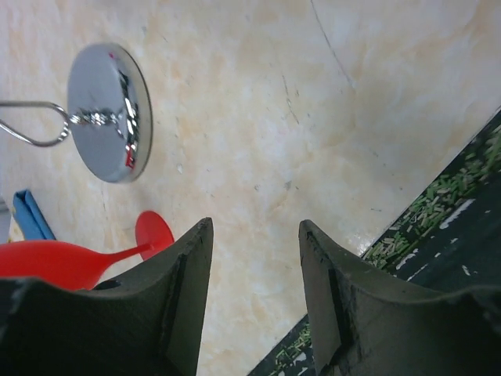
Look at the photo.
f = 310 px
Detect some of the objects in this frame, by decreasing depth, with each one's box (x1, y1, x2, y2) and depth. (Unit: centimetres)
blue cloth: [13, 190, 56, 240], 57.0 cm
round metal stand: [0, 44, 153, 183], 30.4 cm

